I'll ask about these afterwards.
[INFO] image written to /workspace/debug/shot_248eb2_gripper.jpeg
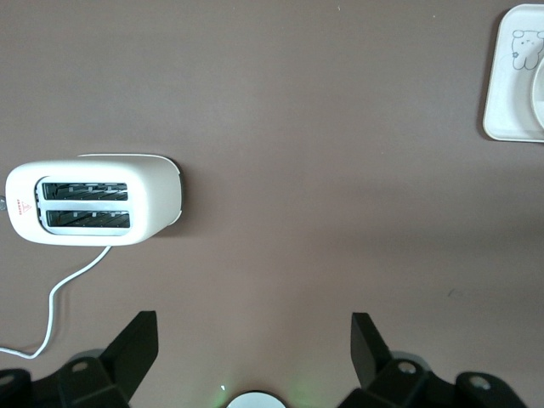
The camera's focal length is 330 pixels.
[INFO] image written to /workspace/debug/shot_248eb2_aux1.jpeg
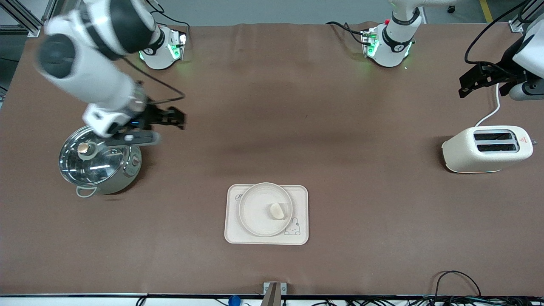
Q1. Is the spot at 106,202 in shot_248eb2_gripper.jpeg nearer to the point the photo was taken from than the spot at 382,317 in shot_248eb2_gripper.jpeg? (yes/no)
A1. Yes

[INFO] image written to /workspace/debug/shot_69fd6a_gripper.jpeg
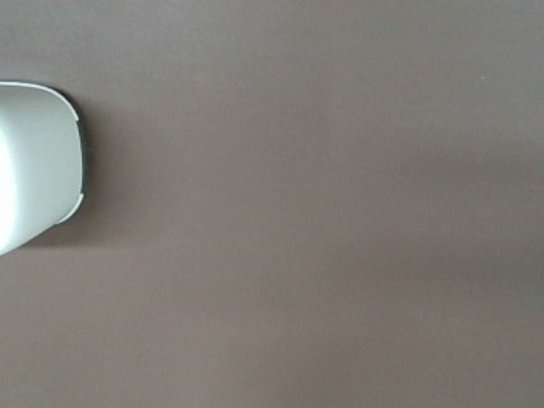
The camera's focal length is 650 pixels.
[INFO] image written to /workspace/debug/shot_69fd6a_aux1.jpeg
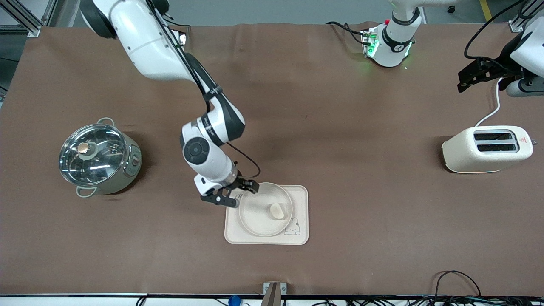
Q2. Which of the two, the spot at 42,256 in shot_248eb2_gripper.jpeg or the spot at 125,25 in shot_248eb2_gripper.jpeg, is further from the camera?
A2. The spot at 42,256 in shot_248eb2_gripper.jpeg

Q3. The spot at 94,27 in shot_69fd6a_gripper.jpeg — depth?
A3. 23.7 inches

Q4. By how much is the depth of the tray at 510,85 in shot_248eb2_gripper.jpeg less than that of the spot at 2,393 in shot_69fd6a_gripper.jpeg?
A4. 4.4 inches

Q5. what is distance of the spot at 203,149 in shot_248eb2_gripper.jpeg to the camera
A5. 24.3 inches

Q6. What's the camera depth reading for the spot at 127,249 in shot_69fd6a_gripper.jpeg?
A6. 25.4 inches

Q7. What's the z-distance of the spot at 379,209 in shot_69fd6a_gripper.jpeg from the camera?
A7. 24.8 inches

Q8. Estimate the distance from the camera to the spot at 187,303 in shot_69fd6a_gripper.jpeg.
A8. 25.8 inches

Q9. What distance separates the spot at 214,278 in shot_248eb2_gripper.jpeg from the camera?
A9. 26.2 inches

